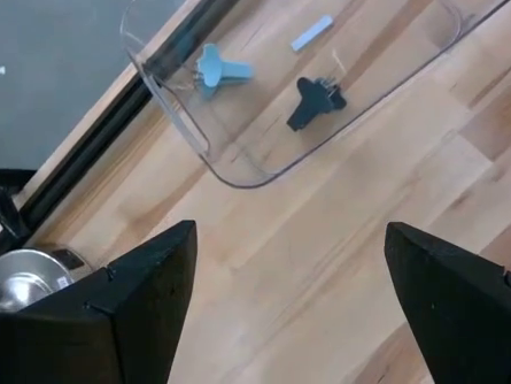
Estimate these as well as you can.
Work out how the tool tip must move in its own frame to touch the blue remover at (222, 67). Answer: Left: 4.3 cm / up: 3.7 cm / forward: 24.7 cm.
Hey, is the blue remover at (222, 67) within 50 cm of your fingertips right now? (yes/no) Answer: Yes.
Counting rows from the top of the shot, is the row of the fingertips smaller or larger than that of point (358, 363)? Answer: Smaller.
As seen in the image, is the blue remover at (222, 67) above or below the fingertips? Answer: Above.
